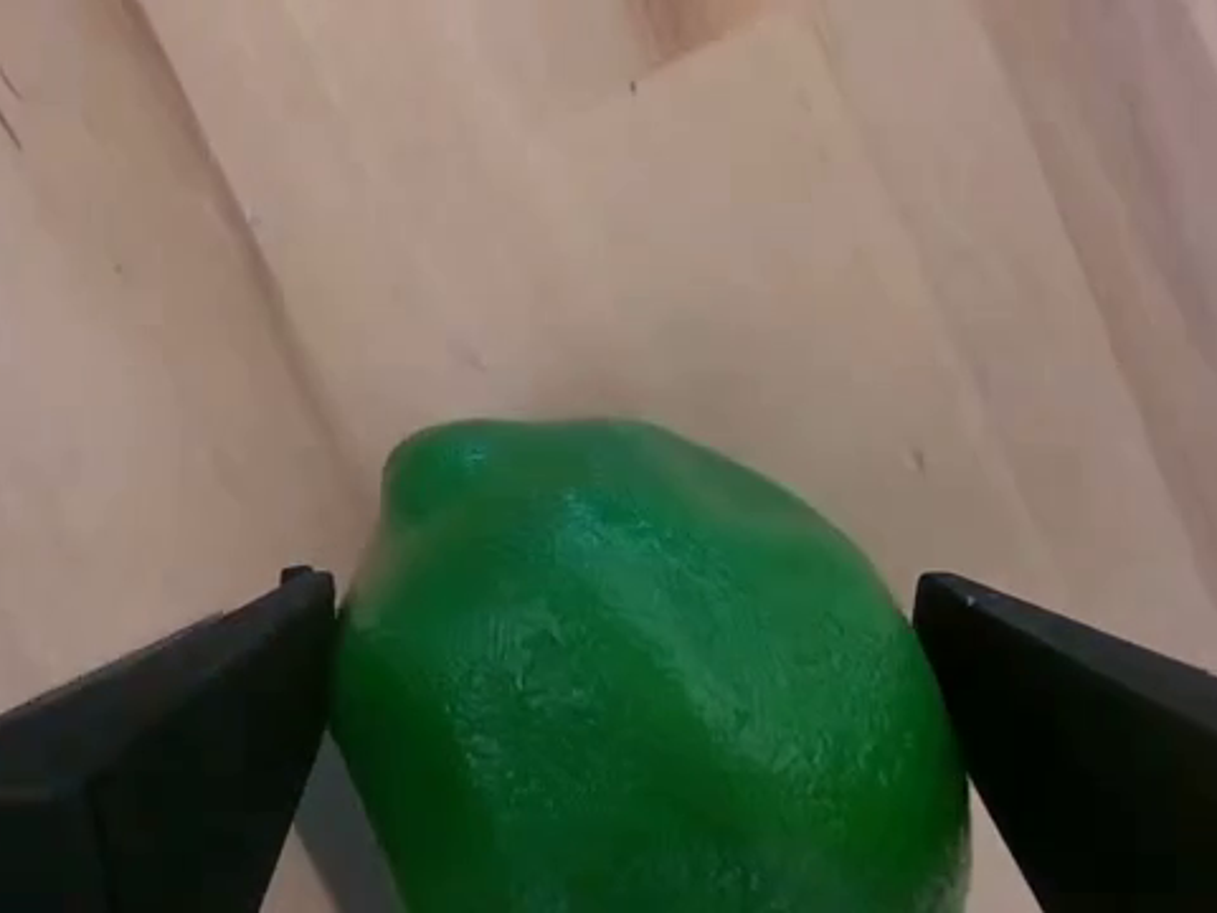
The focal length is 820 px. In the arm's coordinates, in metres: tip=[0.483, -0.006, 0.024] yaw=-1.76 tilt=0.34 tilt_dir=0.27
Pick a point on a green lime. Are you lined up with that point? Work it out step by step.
Green lime: pixel (645, 670)
Spot straight below the gripper: (642, 604)
Gap right in the picture ≈ 0.002 m
Gap up in the picture ≈ 0.001 m
Picture right, in the arm's axes = (cos(yaw), sin(yaw)) = (cos(-1.76), sin(-1.76)) = (-0.188, -0.982)
Picture up, in the arm's axes = (-sin(yaw), cos(yaw)) = (0.982, -0.188)
Move = gap right × picture right + gap up × picture up = 0.002 × (-0.188, -0.982) + 0.001 × (0.982, -0.188) = (0.001, -0.002) m
Target = tip + move = (0.483, -0.006) + (0.001, -0.002) = (0.484, -0.008) m
Distance to move = √(0.001² + (-0.002)²) = 0.002 m
Lined up (within 0.02 m)? 0.002 < 0.02, so yes
